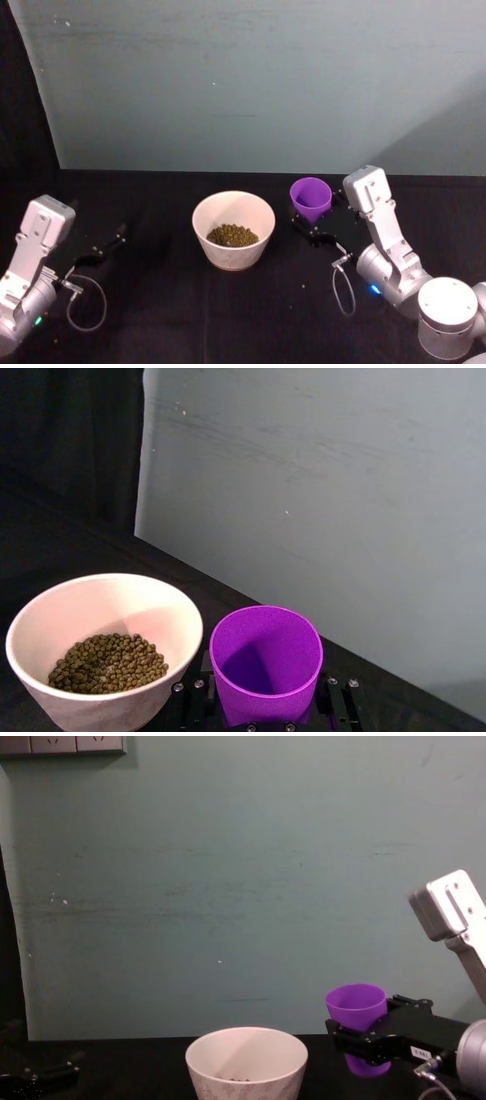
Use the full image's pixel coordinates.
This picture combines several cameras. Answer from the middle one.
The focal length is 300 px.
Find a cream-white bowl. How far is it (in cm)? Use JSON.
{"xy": [113, 595], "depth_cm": 27.9}
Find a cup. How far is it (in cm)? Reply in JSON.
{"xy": [265, 660], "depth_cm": 16.7}
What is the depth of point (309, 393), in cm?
58.5
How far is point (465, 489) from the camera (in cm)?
51.3
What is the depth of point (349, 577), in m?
0.660
